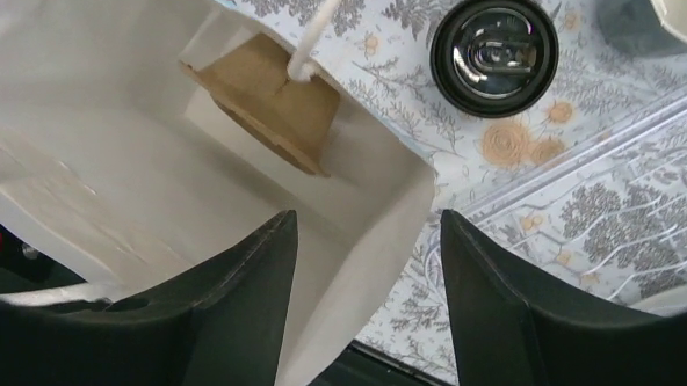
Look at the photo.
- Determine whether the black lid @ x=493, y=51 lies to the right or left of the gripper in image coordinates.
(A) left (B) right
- B
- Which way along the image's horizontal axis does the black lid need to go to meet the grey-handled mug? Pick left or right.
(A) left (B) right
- B
